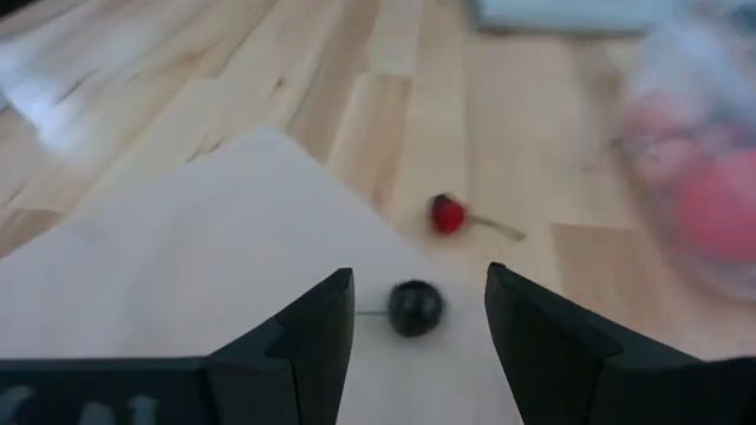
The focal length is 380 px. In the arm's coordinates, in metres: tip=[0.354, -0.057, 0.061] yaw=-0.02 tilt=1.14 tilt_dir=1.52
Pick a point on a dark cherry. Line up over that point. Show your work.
Dark cherry: pixel (415, 308)
Where the gripper would land: (397, 379)
Offset right in the picture: about 0.007 m
Offset up in the picture: about 0.022 m
Picture right, in the arm's axes = (cos(yaw), sin(yaw)) = (cos(-0.02), sin(-0.02)) = (1.000, -0.020)
Picture up, in the arm's axes = (-sin(yaw), cos(yaw)) = (0.020, 1.000)
Move = offset right * picture right + offset up * picture up = 0.007 * (1.000, -0.020) + 0.022 * (0.020, 1.000) = (0.007, 0.022) m
New position = tip + move = (0.354, -0.057) + (0.007, 0.022) = (0.361, -0.035) m
Distance to move = sqrt(0.007^2 + 0.022^2) = 0.023 m
Lined up before moving (within 0.02 m)? 0.023 >= 0.02, so no
